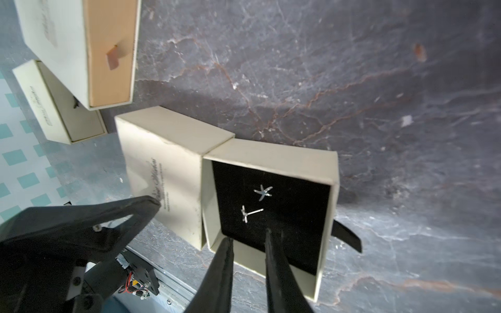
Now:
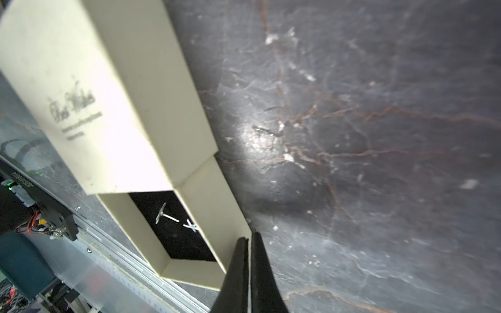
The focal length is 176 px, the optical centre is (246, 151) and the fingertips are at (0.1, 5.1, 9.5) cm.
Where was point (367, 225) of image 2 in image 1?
[358, 188]
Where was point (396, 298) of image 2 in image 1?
[434, 261]
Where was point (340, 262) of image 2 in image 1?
[360, 236]
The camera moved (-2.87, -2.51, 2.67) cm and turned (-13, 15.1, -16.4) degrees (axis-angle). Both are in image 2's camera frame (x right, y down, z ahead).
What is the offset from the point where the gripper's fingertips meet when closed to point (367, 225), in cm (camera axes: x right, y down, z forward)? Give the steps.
Match in image 1: (358, 188)
Lens distortion: small
Corrected for the turn = (358, 188) rotated by (13, -15.1, 16.4) degrees = (292, 166)
Shift in x = 292 - 367 = -75 px
Pixels from centre = 292 - 246 = 46 px
Depth = (focal length * move right - pixels from centre * move ahead) / shift = (176 * (-2.87) - 46 * 2.67) / (-75) = (-505.12 - 122.82) / (-75) = -627.94 / (-75) = 8.4 cm
Right of the camera: about 5.8 cm
Down from the camera: about 3.3 cm
Offset = (right, down, depth) - fingertips = (5.8, 3.3, 8.4) - (0.1, 5.1, 9.5) = (5.7, -1.8, -1.1) cm
Would closing now pinch that exact spot? no
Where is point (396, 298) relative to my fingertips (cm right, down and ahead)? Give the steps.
Match in image 1: (434, 261)
Lens distortion: small
Corrected for the turn = (434, 261) rotated by (13, -15.1, 16.4) degrees = (320, 228)
Shift in x = 320 - 396 = -76 px
Pixels from centre = 320 - 246 = 74 px
Depth = (focal length * move right - pixels from centre * move ahead) / shift = (176 * (-2.87) - 74 * 2.67) / (-76) = (-505.12 - 197.58) / (-76) = -702.7 / (-76) = 9.2 cm
Right of the camera: about 7.9 cm
Down from the camera: about 7.3 cm
Offset = (right, down, depth) - fingertips = (7.9, 7.3, 9.2) - (0.1, 5.1, 9.5) = (7.8, 2.2, -0.3) cm
Would closing now pinch that exact spot? no
